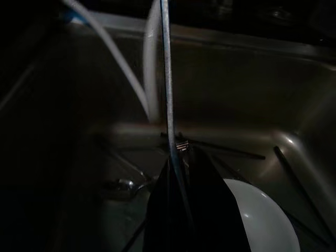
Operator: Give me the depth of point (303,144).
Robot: 43.6cm, roughly.
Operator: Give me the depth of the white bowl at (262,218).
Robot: 27.4cm, roughly.
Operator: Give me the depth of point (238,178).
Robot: 39.2cm, roughly.
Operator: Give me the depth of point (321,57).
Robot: 37.2cm, roughly.
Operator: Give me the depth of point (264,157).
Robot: 43.4cm, roughly.
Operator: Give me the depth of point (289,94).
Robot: 40.6cm, roughly.
